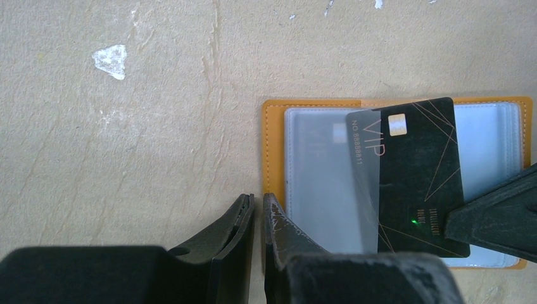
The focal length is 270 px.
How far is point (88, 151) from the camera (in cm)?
13.8
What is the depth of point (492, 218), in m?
0.130
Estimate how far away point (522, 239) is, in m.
0.124
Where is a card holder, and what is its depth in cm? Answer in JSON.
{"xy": [323, 206], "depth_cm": 15.6}
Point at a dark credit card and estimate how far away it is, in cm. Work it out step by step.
Location: (401, 135)
Opposite edges: (357, 189), (460, 176)
Span in the image = sqrt((460 - 357)**2 + (189 - 176)**2) = 104 px
Physical span ~ 5.3 cm
Depth = focal length * physical span / span in the image = 270 * 5.3 / 104 = 13.8 cm
